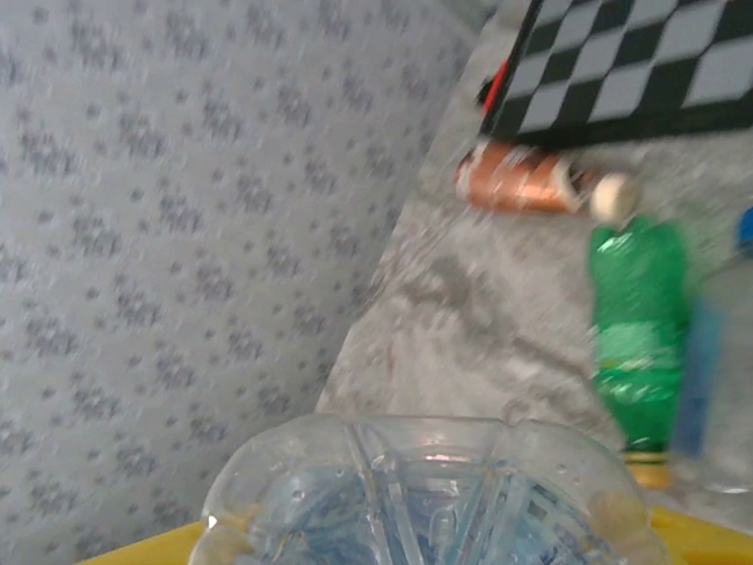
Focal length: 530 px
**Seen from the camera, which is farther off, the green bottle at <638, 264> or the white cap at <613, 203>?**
white cap

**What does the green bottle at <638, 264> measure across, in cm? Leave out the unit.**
4.9

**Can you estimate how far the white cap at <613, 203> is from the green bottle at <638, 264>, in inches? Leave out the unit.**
3.7

